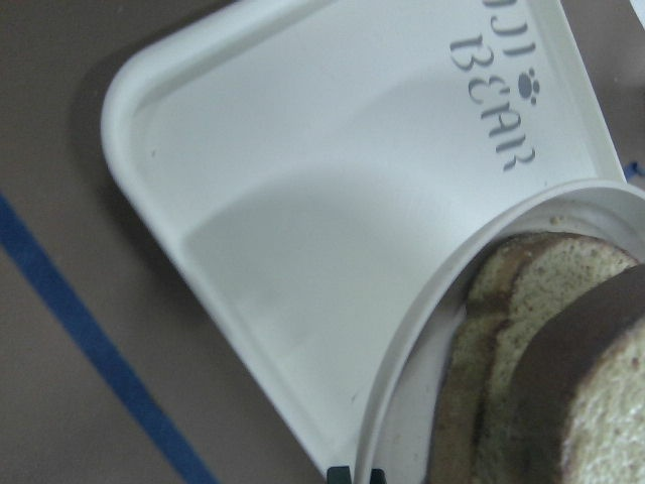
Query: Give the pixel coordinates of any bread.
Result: (528,354)
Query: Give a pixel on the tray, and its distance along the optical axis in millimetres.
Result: (303,201), 212 mm
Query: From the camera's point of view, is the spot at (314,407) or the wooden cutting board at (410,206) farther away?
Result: no wooden cutting board visible
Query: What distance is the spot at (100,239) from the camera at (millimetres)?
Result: around 175 mm
